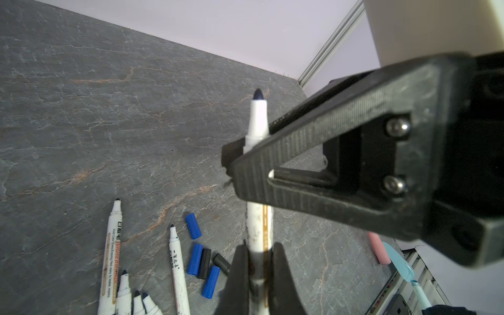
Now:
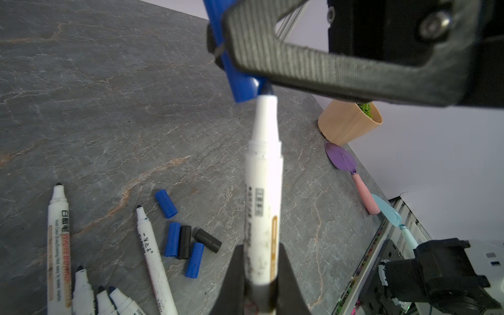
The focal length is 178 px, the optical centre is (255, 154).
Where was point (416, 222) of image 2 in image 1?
[433, 280]
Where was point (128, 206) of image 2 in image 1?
[164, 224]
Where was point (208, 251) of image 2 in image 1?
[222, 275]
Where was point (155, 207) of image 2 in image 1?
[184, 228]
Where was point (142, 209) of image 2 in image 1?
[174, 228]
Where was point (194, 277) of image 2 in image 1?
[208, 297]
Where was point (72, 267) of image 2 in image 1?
[118, 270]
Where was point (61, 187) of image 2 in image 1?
[119, 202]
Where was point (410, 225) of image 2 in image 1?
[425, 283]
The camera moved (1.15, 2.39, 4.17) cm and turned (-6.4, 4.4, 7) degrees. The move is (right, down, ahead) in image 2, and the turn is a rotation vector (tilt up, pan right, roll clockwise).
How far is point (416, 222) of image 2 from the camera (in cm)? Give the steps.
Match in image 1: (433, 280)
Lens distortion: small, but non-square pixels can throw off triangulation
Estimated depth ≈ 55.2 cm
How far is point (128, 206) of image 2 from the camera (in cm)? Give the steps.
Match in image 1: (164, 224)
Lens distortion: small
With the camera's turn undone = (164, 224) rotated by (6.4, -4.4, -7) degrees = (158, 215)
Parallax in x = 158 − 128 = 30 px
Pixels from centre = 158 − 255 = -97 px
Depth = (focal length × move right − pixels from centre × move ahead) / parallax = (178 × 1.15 − (-97) × 4.17) / 30 = (204.7 − (-404.49)) / 30 = 609.19 / 30 = 20.3 cm
